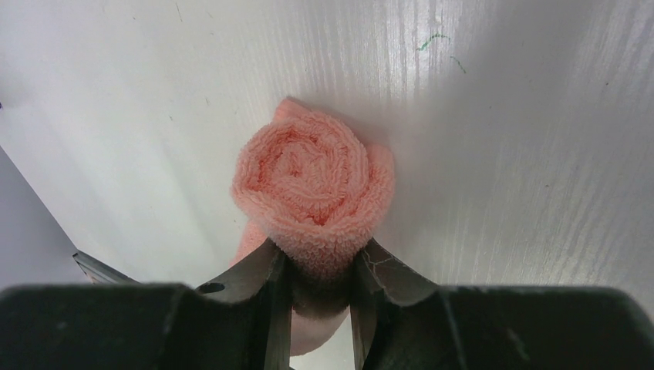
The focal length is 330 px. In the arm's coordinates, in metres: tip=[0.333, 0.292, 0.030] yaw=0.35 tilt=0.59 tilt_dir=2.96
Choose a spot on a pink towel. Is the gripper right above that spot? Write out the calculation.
Pink towel: pixel (314, 181)
Going straight down, the gripper lands at: (347, 195)
Error right in the image ≈ -0.001 m
Error up in the image ≈ 0.025 m
Image right, in the arm's axes = (cos(yaw), sin(yaw)) = (cos(0.35), sin(0.35)) = (0.939, 0.343)
Image up, in the arm's axes = (-sin(yaw), cos(yaw)) = (-0.343, 0.939)
Move = error right × image right + error up × image up = -0.001 × (0.939, 0.343) + 0.025 × (-0.343, 0.939) = (-0.010, 0.023) m
New position = tip + move = (0.333, 0.292) + (-0.010, 0.023) = (0.323, 0.315) m
Distance to move = √((-0.010)² + 0.023²) = 0.025 m
Lined up (within 0.02 m)? 0.025 ≥ 0.02, so no
